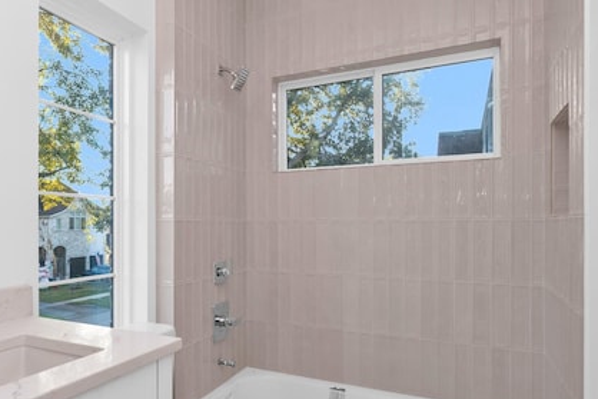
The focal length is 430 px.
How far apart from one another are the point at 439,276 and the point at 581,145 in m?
0.98

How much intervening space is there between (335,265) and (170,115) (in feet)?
3.98

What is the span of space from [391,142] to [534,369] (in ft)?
4.32

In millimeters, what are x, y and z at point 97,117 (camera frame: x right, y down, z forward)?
(-850, -344, 1759)

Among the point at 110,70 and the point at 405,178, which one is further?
the point at 405,178

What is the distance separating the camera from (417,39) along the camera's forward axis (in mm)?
2426

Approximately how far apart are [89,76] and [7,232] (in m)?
0.82

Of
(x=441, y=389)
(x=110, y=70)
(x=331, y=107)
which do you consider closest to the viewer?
(x=110, y=70)

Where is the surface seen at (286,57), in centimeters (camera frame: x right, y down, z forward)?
(-9, -83, 266)

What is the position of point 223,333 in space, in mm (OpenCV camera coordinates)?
(-412, 733, 2272)

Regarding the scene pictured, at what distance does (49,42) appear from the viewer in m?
1.54

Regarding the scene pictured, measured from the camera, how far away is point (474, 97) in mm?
2447

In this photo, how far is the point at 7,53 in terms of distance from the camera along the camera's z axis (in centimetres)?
125

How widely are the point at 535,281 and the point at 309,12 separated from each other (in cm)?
185

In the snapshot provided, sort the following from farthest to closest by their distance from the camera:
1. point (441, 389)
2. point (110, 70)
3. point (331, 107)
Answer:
point (331, 107) → point (441, 389) → point (110, 70)

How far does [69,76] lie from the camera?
64.5 inches

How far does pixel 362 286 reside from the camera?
7.95 ft

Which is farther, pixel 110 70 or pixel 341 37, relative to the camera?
pixel 341 37

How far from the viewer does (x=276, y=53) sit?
2681 mm

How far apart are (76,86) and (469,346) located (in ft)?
7.17

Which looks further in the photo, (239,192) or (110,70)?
(239,192)

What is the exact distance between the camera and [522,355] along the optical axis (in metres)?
2.18

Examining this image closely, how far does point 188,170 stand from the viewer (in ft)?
6.69
